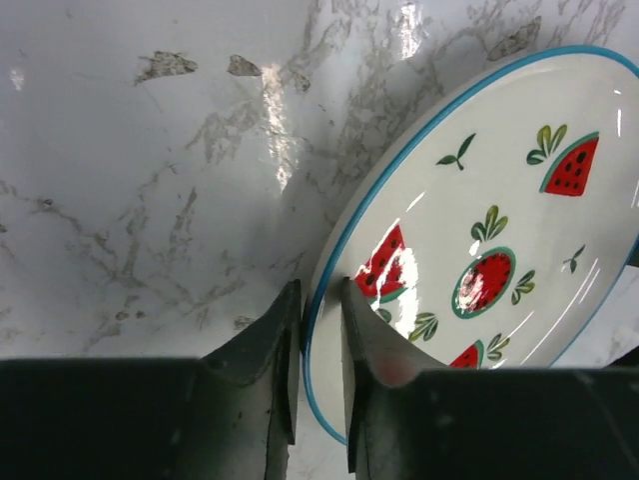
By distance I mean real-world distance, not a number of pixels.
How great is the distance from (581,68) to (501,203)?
0.199ft

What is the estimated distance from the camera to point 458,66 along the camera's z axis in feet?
0.46

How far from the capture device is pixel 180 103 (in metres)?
0.11

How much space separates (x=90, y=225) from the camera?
0.11m

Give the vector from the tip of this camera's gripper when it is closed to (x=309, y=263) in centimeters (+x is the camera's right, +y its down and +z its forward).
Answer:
(-0.5, -1.0, 0.2)

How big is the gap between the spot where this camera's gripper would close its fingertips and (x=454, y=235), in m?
0.07

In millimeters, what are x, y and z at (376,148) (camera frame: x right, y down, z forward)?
(19, -33, 141)

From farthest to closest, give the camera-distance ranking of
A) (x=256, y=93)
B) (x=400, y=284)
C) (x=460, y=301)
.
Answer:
(x=460, y=301), (x=400, y=284), (x=256, y=93)

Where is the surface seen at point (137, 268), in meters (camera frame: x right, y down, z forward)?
(-0.059, 0.008, 0.121)

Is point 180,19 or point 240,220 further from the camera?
point 240,220

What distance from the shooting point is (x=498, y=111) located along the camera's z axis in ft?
0.49

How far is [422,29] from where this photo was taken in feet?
0.42

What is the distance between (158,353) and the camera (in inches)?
5.47

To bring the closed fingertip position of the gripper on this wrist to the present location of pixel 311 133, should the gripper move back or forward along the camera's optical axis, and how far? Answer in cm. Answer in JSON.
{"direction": "back", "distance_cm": 2.2}

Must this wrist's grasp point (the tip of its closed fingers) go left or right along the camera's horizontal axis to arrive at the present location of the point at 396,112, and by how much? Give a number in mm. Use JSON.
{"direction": "right", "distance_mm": 27}

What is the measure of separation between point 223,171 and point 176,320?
5.6 cm

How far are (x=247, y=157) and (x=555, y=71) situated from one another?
124 mm

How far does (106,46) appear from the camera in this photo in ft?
0.31

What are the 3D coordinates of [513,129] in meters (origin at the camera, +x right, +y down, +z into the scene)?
(0.076, -0.045, 0.156)

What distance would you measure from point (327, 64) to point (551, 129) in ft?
0.35

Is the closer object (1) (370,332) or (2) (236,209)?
(1) (370,332)

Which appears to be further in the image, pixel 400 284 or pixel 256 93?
pixel 400 284

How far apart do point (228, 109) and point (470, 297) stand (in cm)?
14.7

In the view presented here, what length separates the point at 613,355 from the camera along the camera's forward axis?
36.4 centimetres

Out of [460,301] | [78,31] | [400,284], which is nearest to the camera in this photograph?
[78,31]

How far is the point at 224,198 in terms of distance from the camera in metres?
0.12

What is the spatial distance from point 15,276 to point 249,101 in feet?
0.27
